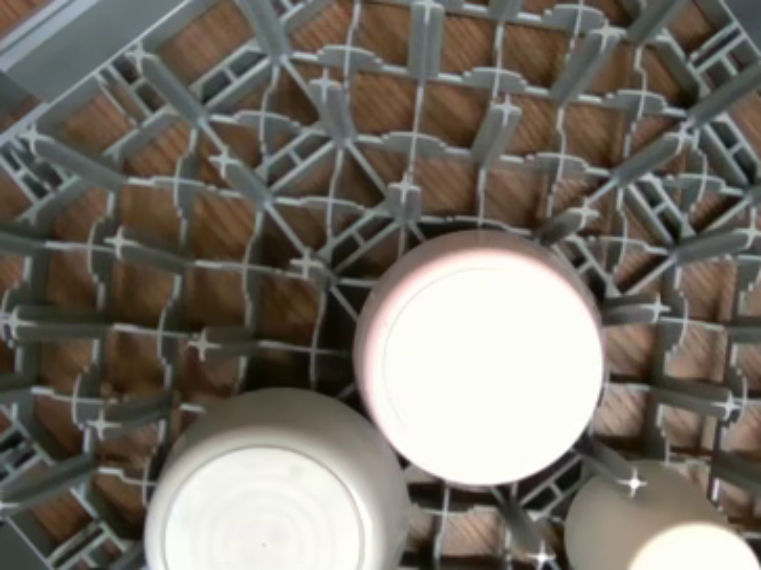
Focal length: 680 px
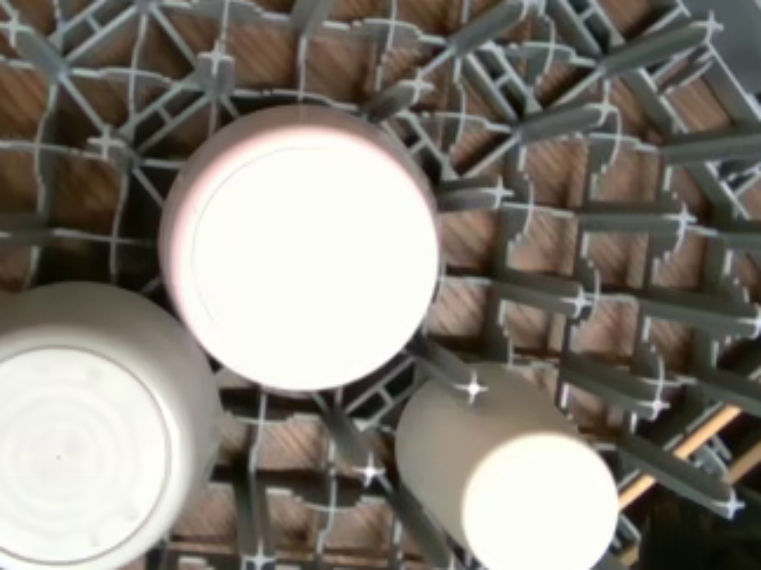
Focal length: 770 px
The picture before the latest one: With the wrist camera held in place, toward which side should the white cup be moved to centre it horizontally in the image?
left
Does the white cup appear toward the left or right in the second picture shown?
right
